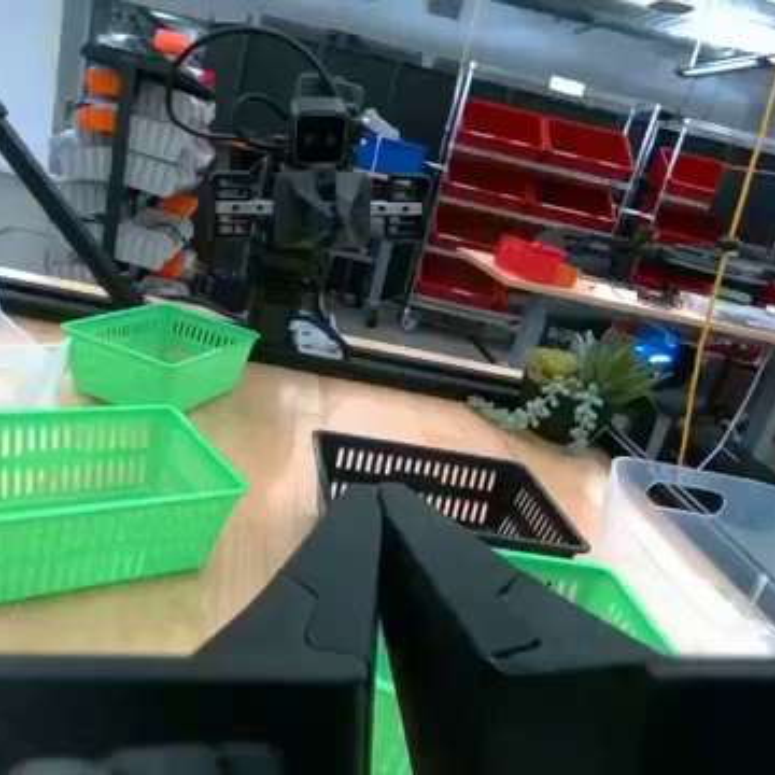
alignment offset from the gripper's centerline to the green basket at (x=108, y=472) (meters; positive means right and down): [-0.133, 0.144]
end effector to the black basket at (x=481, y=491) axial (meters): 0.336
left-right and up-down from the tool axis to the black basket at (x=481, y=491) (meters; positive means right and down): [0.112, 0.181]
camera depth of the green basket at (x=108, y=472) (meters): 0.433
